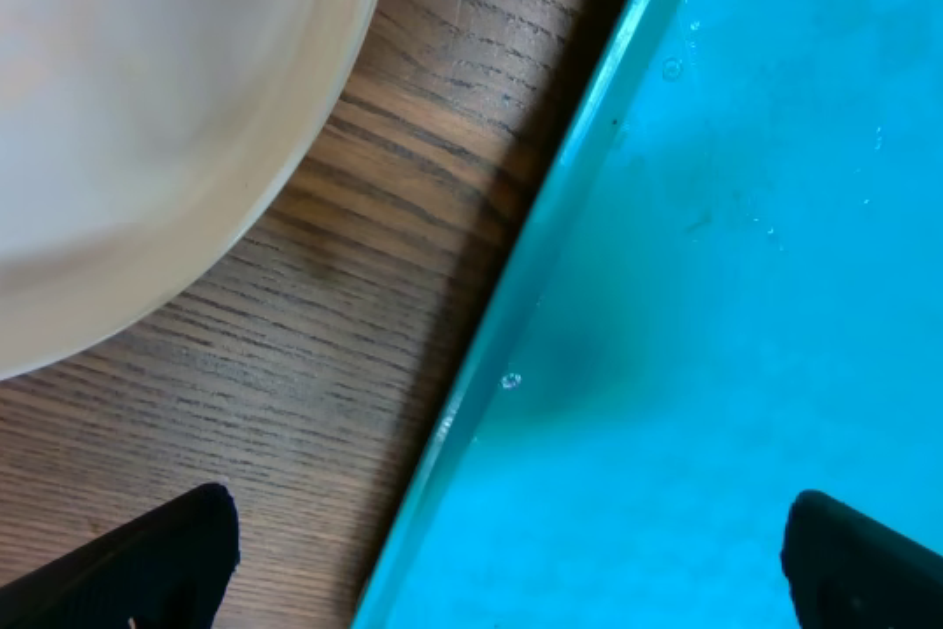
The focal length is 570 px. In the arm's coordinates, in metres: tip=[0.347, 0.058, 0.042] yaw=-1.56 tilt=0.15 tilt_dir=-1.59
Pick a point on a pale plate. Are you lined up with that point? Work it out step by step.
Pale plate: at (104, 156)
Going straight down, the gripper lands at: (478, 367)
Error right in the picture ~ -0.069 m
Error up in the picture ~ 0.052 m
Picture right, in the arm's axes = (cos(yaw), sin(yaw)) = (cos(-1.56), sin(-1.56)) = (0.011, -1.000)
Picture up, in the arm's axes = (-sin(yaw), cos(yaw)) = (1.000, 0.011)
Move = error right * picture right + error up * picture up = -0.069 * (0.011, -1.000) + 0.052 * (1.000, 0.011) = (0.051, 0.070) m
Goal = tip + move = (0.347, 0.058) + (0.051, 0.070) = (0.398, 0.128) m
Length of the move = sqrt(0.051**2 + 0.070**2) = 0.087 m
Lined up (within 0.02 m)? 0.087 >= 0.02, so no
